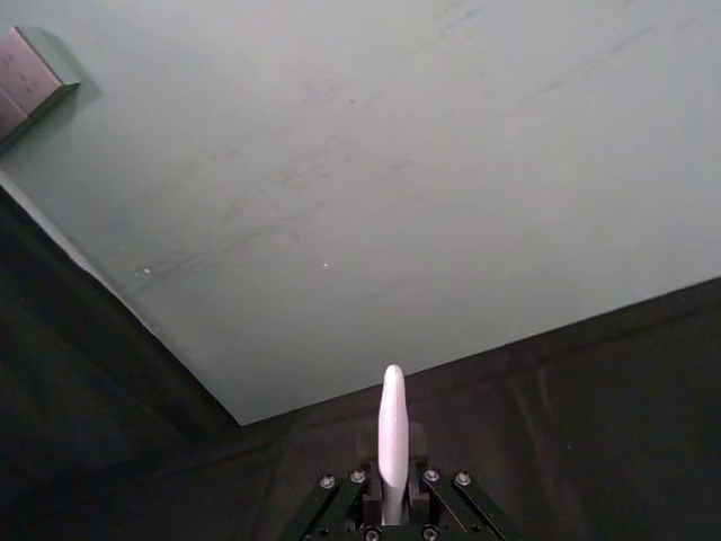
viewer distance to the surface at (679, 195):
0.63 m
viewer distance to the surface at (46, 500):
0.68 m
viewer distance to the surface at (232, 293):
0.83 m
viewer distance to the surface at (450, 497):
0.12 m
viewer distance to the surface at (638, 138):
0.60 m
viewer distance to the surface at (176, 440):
0.92 m
